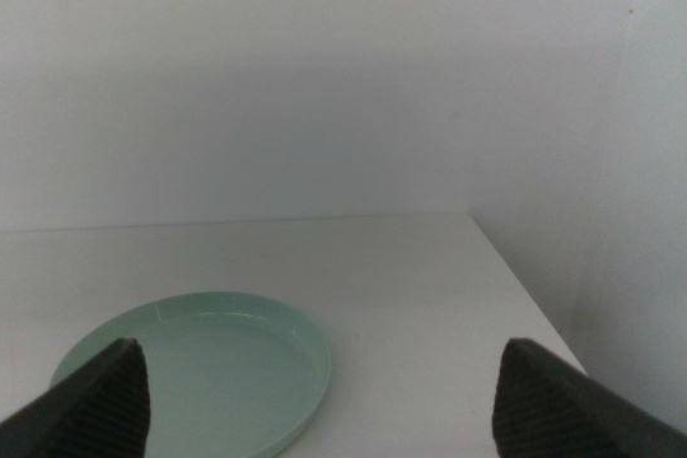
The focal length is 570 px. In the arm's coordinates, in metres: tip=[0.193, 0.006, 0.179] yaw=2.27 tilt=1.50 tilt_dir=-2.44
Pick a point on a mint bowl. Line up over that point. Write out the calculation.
Mint bowl: pixel (202, 374)
Spot straight below the gripper: below the image
Error right in the image ≈ -0.073 m
Error up in the image ≈ 0.235 m
Image right, in the arm's axes = (cos(yaw), sin(yaw)) = (cos(2.27), sin(2.27)) = (-0.644, 0.765)
Image up, in the arm's axes = (-sin(yaw), cos(yaw)) = (-0.765, -0.644)
Move = error right × image right + error up × image up = -0.073 × (-0.644, 0.765) + 0.235 × (-0.765, -0.644) = (-0.133, -0.207) m
Goal = tip + move = (0.193, 0.006) + (-0.133, -0.207) = (0.060, -0.201) m
Length of the move = √((-0.133)² + (-0.207)²) = 0.246 m
Lined up before moving (within 0.02 m)? 0.246 ≥ 0.02, so no
